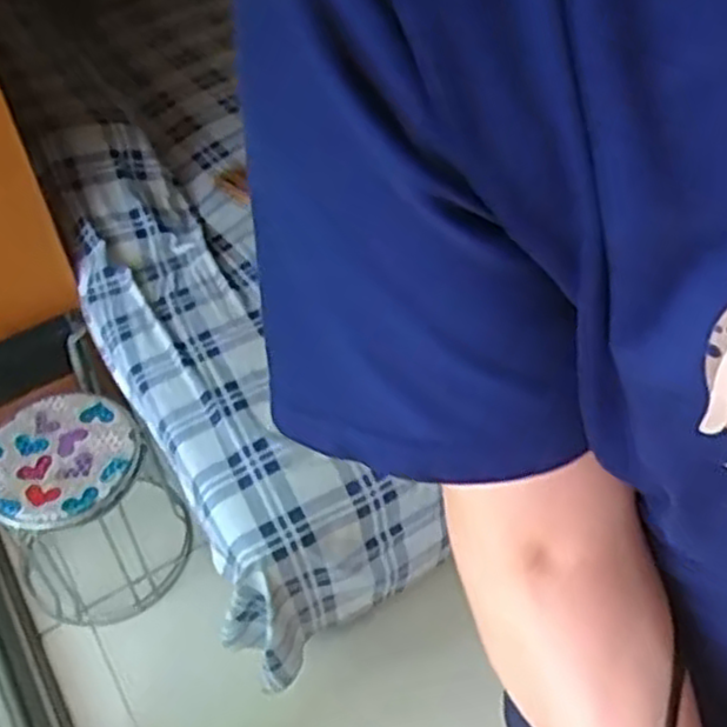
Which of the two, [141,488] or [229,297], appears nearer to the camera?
[229,297]

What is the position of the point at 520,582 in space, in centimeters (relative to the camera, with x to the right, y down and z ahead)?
(6.7, 9.3, 37.0)

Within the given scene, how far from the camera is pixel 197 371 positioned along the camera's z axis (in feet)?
3.931

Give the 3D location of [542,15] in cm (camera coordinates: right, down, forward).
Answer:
(3.9, -7.6, 18.9)

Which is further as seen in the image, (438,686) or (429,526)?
(438,686)

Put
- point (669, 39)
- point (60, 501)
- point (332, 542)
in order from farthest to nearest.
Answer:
1. point (60, 501)
2. point (332, 542)
3. point (669, 39)

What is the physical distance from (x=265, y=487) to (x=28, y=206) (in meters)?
0.777

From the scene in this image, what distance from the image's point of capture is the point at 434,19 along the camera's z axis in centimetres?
19.1

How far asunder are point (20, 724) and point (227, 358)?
2.302 ft

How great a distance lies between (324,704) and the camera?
134.9cm

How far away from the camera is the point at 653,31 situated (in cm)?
18.6

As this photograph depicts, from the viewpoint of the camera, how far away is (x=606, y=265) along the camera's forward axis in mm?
225

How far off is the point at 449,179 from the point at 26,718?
143.3cm

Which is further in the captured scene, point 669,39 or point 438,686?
point 438,686

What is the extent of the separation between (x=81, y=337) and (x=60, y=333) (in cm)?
5.0

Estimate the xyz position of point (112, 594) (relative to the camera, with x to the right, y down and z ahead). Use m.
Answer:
(-0.425, 0.391, 1.469)

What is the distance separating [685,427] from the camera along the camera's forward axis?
0.246 meters

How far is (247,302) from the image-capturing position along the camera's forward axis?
50.40 inches

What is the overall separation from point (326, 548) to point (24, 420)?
0.608 meters

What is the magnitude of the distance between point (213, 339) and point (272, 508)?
0.967ft

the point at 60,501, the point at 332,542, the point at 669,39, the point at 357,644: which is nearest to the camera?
the point at 669,39

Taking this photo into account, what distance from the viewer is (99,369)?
150.9cm

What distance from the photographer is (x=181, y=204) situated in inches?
59.70
